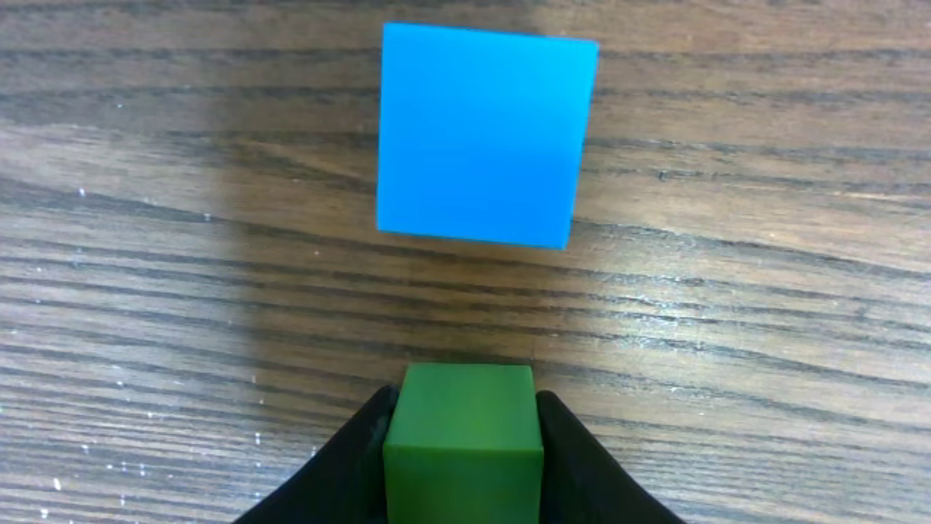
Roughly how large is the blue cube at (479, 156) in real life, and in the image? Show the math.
Physical span ≈ 2.6 cm
Endpoints: (472, 239), (491, 33)
Span in pixels = √((491 − 472)² + (239 − 33)²) = 207 px
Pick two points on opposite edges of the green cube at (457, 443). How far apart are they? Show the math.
Physical span ≈ 2.5 cm
Endpoints: (386, 443), (541, 443)
Span in pixels = 541 − 386 = 155 px
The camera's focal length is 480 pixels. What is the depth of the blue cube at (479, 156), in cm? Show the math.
Depth = focal length × physical span / span in pixels = 480 × 2.6 / 207 = 6.0 cm
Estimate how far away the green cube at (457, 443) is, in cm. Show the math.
Depth = focal length × physical span / span in pixels = 480 × 2.5 / 155 = 7.7 cm
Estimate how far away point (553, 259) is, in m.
0.093
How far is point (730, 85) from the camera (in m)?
0.082
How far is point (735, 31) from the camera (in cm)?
8.0
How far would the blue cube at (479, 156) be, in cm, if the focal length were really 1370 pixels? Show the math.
Depth = focal length × physical span / span in pixels = 1370 × 2.6 / 207 = 17.2 cm
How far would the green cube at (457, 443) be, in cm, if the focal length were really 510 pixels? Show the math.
Depth = focal length × physical span / span in pixels = 510 × 2.5 / 155 = 8.2 cm
